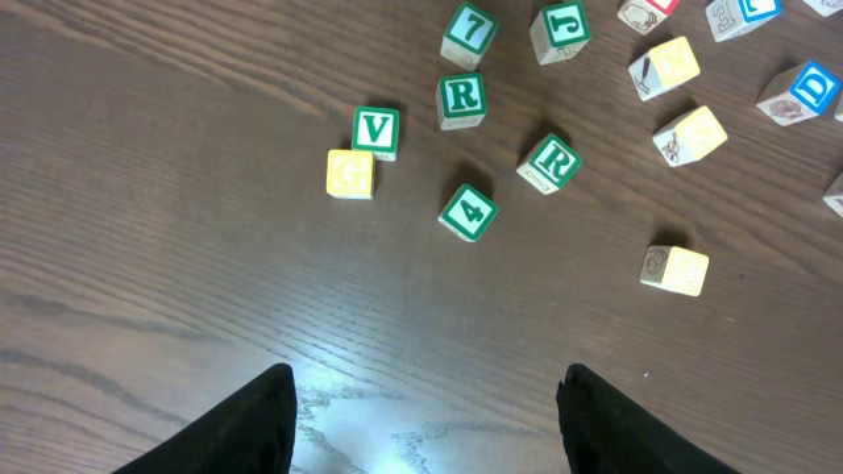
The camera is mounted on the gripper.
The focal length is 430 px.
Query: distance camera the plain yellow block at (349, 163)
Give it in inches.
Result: 11.4 inches
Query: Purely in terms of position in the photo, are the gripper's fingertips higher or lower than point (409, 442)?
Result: Higher
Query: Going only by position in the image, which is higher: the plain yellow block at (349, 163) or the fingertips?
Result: The plain yellow block at (349, 163)
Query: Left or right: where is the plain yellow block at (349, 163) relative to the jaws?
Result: Left
